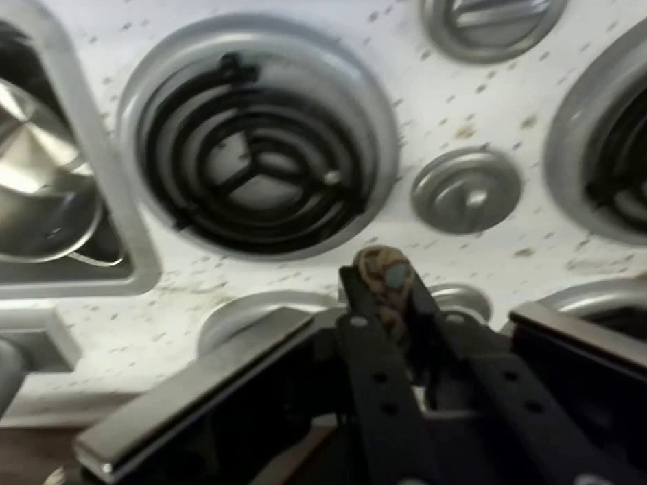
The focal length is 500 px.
1. So how far away from us is the spot at pixel (620, 22) in this picture? (Unit: centimetres) Roughly is fine.
20 cm
2. Could you check if the spot at pixel (230, 35) is closer to the camera than 9 cm?
no
3. Which of the spot at pixel (26, 363) and the spot at pixel (86, 109) is at the front, depth-wise?
the spot at pixel (86, 109)
4. From the camera's point of view, how much farther is the spot at pixel (20, 239) than the spot at pixel (154, 60)? (Unit: centimetres) Roughly is fine.
8 cm
5. From where this photo was taken, how far away is the spot at pixel (334, 20)? (Unit: centimetres) Roughly is fine.
20 cm
